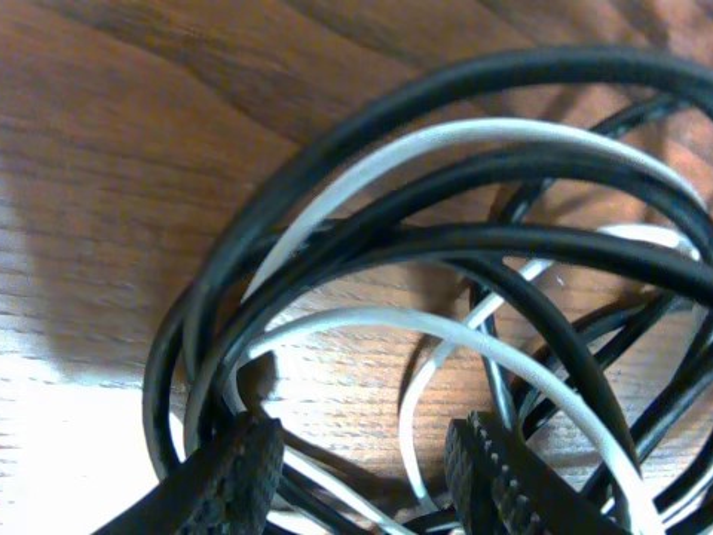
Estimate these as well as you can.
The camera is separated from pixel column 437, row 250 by 7.8 cm.
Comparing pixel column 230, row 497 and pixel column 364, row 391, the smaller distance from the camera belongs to pixel column 230, row 497.
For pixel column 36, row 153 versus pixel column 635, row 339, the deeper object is pixel column 635, row 339.
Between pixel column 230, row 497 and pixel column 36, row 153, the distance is 5.9 cm.
